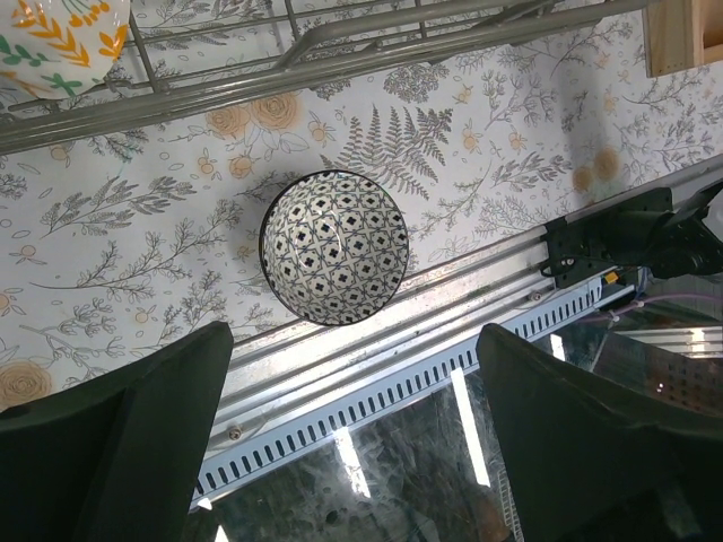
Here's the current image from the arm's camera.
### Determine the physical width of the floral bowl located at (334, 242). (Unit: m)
0.114 m

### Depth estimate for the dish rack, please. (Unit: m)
0.192 m

